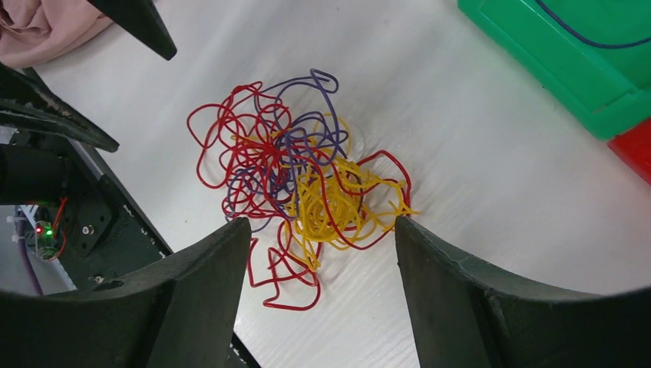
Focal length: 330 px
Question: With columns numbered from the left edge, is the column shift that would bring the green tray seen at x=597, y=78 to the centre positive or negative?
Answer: negative

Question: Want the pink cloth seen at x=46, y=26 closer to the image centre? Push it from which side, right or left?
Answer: left

